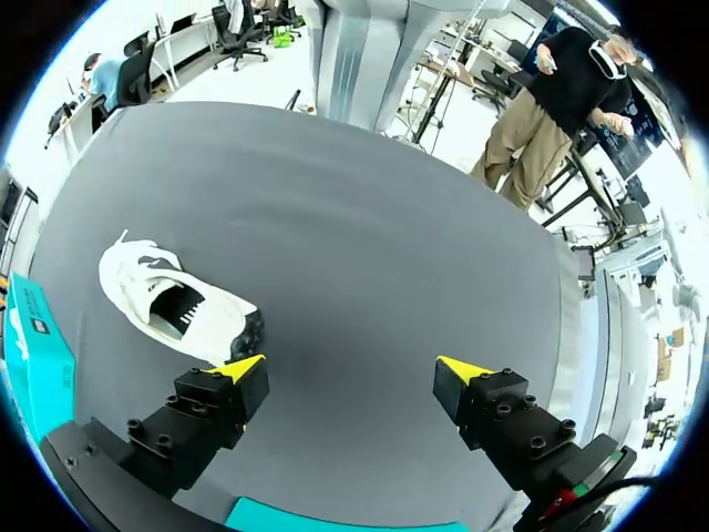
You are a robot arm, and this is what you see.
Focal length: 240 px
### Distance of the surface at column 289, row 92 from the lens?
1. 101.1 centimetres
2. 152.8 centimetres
2

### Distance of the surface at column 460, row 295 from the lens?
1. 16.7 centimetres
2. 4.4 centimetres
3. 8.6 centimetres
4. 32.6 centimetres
4

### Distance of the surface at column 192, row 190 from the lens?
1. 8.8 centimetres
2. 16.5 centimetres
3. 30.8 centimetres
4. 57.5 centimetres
3

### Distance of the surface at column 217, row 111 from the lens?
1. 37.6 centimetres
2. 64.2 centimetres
1

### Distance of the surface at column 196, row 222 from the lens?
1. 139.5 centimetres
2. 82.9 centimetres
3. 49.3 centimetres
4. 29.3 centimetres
4

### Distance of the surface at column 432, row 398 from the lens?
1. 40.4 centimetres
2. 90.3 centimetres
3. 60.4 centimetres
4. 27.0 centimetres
4

